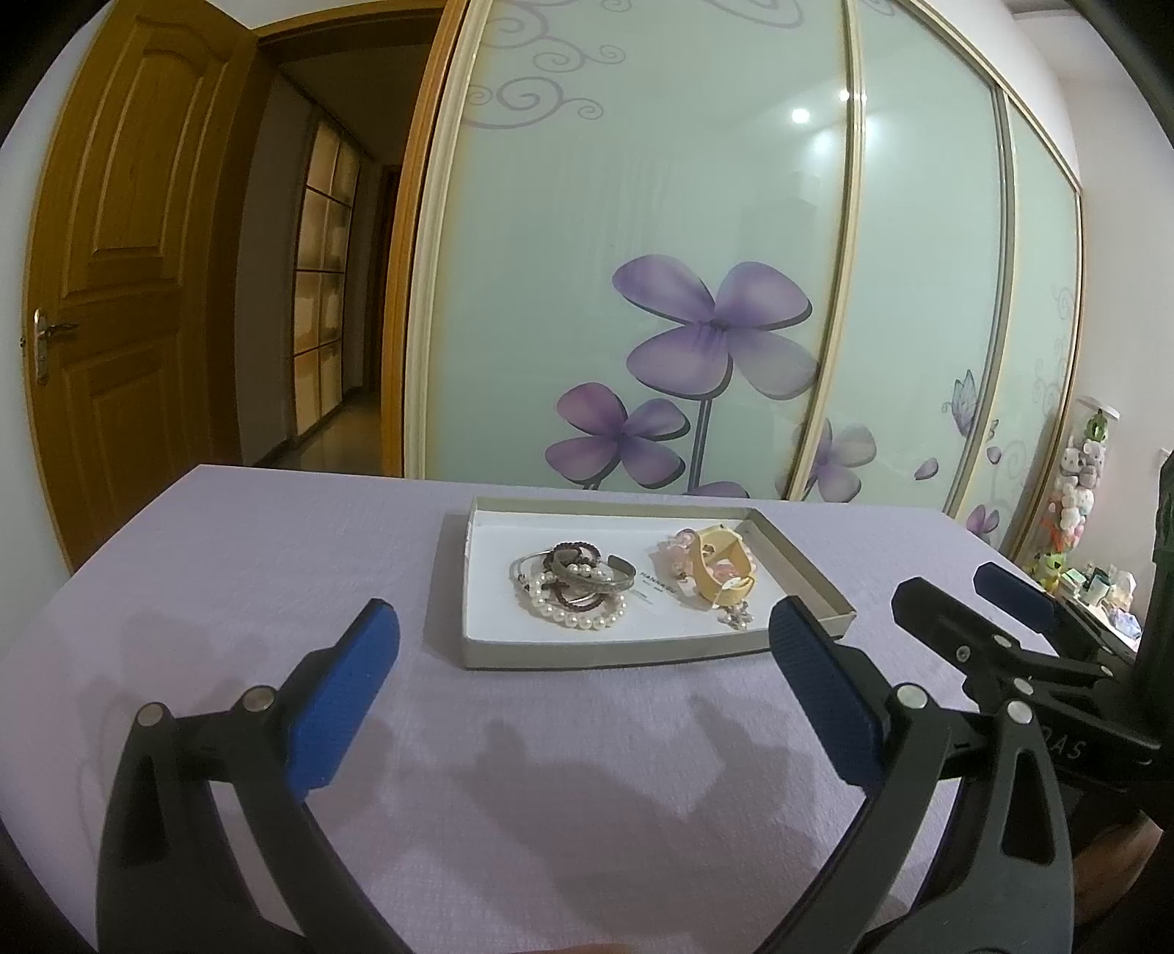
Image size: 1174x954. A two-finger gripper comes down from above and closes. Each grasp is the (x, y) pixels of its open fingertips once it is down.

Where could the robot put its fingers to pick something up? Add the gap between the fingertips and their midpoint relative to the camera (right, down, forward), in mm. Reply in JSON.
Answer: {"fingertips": [[676, 588], [759, 580]], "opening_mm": 85, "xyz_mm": [113, 88, 358]}

